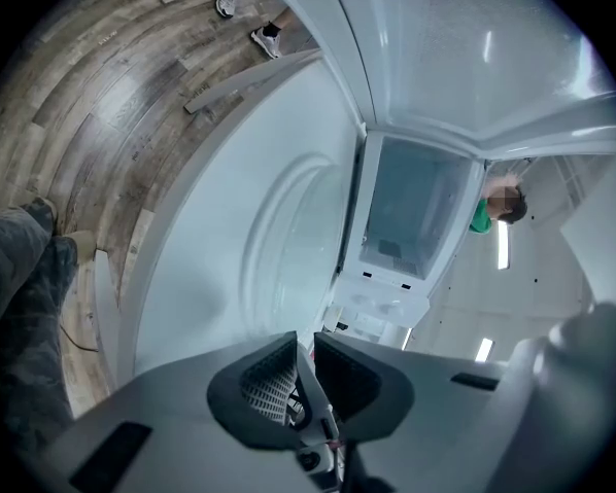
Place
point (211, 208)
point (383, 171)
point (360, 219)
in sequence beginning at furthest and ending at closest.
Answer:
point (383, 171) → point (360, 219) → point (211, 208)

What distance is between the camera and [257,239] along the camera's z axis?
0.10 meters

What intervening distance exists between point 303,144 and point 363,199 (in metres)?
0.22

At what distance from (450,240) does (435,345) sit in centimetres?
469.7

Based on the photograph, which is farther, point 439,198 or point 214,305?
point 439,198

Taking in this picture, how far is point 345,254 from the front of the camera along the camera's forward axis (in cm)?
38.1

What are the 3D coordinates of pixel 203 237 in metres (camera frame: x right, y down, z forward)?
(-0.047, -0.005, 0.062)

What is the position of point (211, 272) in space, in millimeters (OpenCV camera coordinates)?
(-49, 13, 71)

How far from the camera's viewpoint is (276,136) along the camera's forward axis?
0.09 m

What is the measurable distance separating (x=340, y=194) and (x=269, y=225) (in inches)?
7.38

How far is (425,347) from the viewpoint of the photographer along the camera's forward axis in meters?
3.15

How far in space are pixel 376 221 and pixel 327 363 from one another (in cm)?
54.5

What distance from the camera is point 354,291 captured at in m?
0.38

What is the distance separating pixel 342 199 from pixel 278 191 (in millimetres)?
199

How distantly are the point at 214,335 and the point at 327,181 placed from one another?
0.19 metres

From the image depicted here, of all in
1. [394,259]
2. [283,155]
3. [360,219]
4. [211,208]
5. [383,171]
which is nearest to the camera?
[211,208]

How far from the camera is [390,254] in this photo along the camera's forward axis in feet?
1.34

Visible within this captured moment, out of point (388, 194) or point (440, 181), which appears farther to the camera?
point (388, 194)

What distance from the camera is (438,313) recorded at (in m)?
3.25

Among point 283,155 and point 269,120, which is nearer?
point 269,120

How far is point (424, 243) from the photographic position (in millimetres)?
403

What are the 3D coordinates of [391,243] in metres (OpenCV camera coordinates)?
(0.277, -0.012, 0.474)

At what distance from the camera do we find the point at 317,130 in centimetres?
12.6
